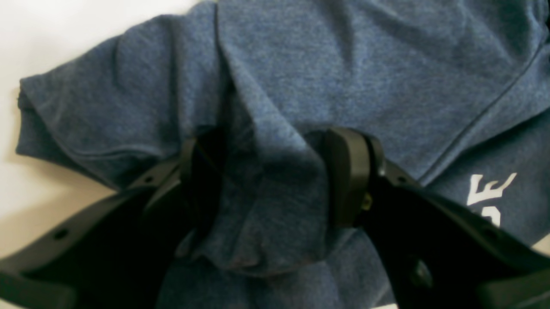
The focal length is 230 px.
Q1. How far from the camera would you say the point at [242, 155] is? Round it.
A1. 10 centimeters.

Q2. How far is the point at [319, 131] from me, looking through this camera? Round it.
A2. 10 centimeters.

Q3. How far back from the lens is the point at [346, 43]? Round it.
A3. 10 centimeters.

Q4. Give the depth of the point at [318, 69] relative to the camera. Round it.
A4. 10 centimeters.

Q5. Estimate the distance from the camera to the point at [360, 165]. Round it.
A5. 8 centimeters.

